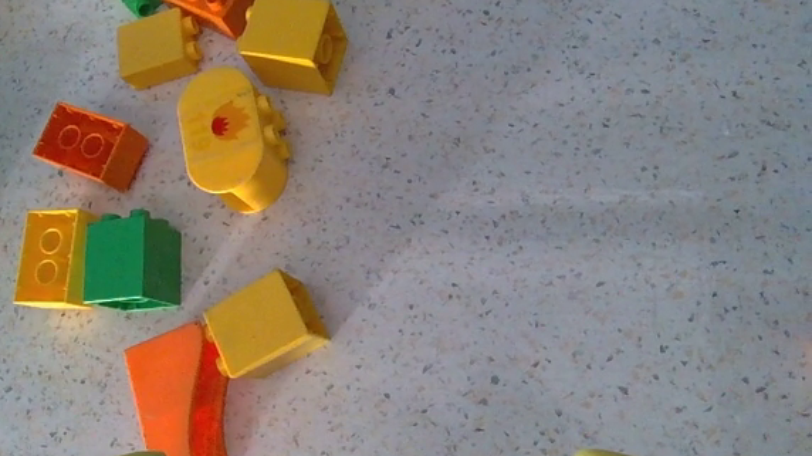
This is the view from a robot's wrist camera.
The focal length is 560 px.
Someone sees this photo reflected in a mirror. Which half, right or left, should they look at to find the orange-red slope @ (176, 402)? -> right
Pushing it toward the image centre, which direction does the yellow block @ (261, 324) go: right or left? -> right
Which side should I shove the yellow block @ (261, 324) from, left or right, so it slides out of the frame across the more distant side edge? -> left
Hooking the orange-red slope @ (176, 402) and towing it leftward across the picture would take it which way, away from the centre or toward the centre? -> away from the centre
